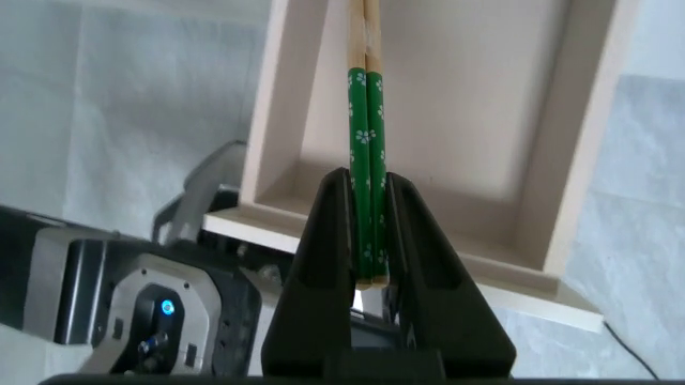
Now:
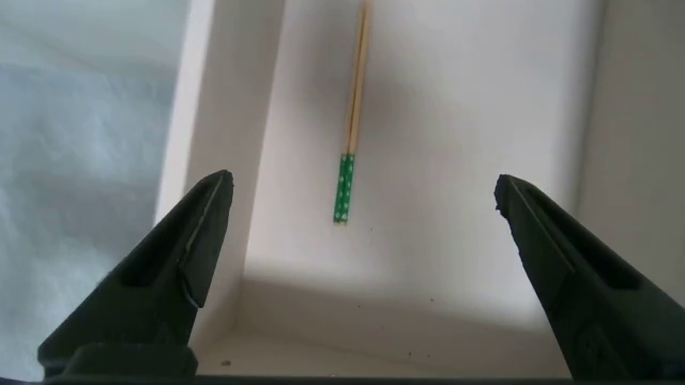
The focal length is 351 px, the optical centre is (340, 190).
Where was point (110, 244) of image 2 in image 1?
[185, 159]
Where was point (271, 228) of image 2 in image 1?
[320, 125]
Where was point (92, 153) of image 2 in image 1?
[169, 83]
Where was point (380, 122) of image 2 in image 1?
[402, 47]
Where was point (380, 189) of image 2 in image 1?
[399, 98]
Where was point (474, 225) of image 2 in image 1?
[467, 124]
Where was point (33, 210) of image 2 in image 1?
[125, 130]
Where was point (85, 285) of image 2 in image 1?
[166, 191]
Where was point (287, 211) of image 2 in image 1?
[331, 113]
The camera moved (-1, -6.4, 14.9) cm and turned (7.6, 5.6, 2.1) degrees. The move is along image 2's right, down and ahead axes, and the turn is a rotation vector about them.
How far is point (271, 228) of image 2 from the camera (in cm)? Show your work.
Match in image 1: (320, 125)
Lens distortion: small
With the camera's turn undone = (320, 125) rotated by (-7.6, -5.6, -2.1) degrees = (284, 173)
Disparity in y = 173 − 228 = -55 px
Pixels from centre = 173 − 190 = -17 px
Depth = (focal length × move down − pixels from centre × move ahead) / disparity = (351 × (-6.4) − (-17) × 14.9) / (-55) = (-2246.4 − (-253.3)) / (-55) = -1993.1 / (-55) = 36.2 cm
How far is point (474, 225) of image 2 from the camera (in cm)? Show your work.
Match in image 1: (467, 124)
Lens distortion: small
With the camera's turn undone = (467, 124) rotated by (-7.6, -5.6, -2.1) degrees = (426, 169)
Disparity in y = 169 − 225 = -56 px
Pixels from centre = 169 − 190 = -21 px
Depth = (focal length × move down − pixels from centre × move ahead) / disparity = (351 × (-6.4) − (-21) × 14.9) / (-56) = (-2246.4 − (-312.9)) / (-56) = -1933.5 / (-56) = 34.5 cm
